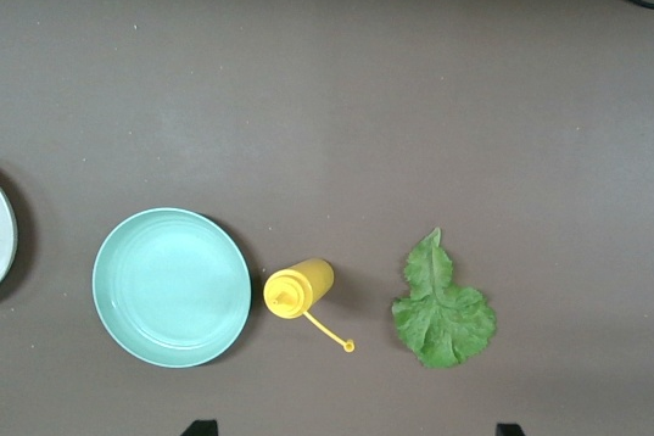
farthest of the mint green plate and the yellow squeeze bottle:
The mint green plate
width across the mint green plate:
19.7 centimeters
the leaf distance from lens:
57.9 centimeters
